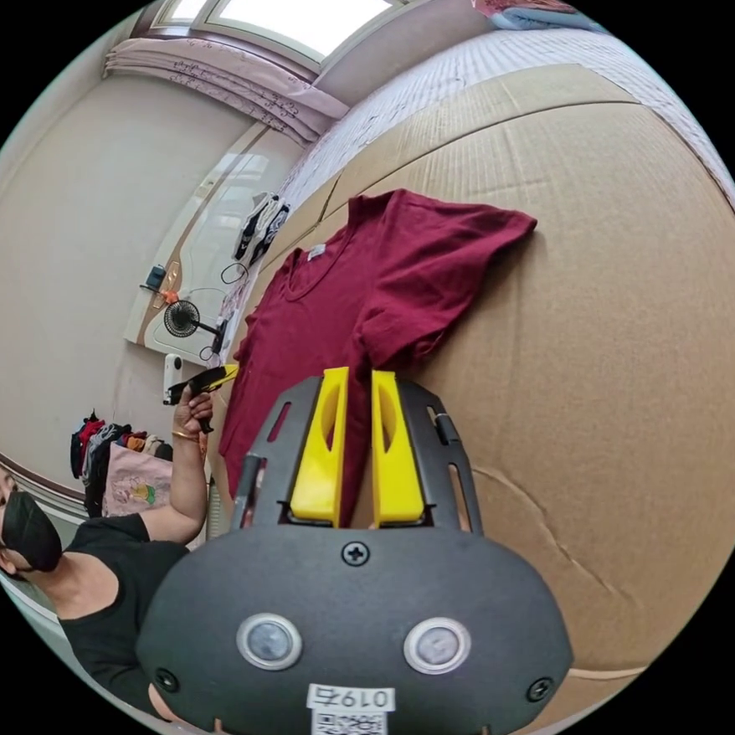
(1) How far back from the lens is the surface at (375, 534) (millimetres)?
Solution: ~47 millimetres
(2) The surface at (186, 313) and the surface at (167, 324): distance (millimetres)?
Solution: ~99 millimetres
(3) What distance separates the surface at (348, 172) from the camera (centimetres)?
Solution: ~42.4 centimetres
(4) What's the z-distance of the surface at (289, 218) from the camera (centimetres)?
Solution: ~70.4 centimetres
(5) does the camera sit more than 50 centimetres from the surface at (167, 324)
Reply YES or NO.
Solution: YES
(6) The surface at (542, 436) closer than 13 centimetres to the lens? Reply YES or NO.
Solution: YES
